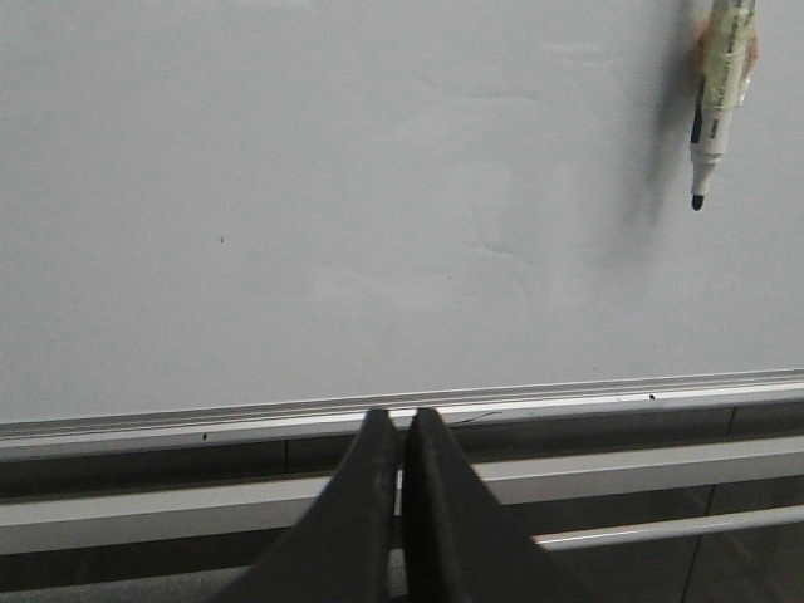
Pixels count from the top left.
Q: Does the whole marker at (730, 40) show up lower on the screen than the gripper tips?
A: no
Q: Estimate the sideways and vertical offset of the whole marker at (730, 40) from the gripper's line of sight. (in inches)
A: 5.3 in right; 2.9 in up
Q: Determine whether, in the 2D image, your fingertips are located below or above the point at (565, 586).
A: above
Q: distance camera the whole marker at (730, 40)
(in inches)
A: 9.9 in
